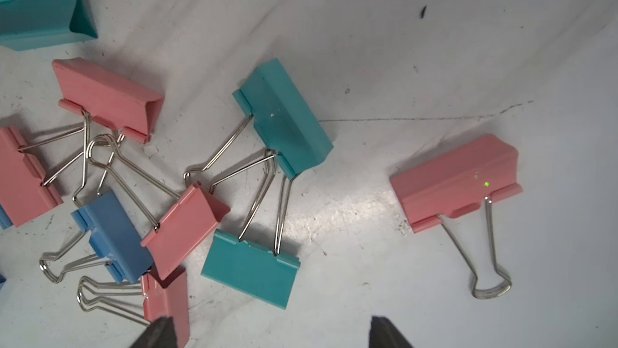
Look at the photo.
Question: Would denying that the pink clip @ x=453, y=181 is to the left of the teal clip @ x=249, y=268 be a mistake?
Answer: No.

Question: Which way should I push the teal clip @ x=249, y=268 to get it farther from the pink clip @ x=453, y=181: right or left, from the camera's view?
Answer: Left.

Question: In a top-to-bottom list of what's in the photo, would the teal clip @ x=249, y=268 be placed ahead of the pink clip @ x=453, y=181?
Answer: No.

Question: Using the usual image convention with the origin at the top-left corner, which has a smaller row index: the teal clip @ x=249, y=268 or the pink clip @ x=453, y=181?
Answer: The pink clip.

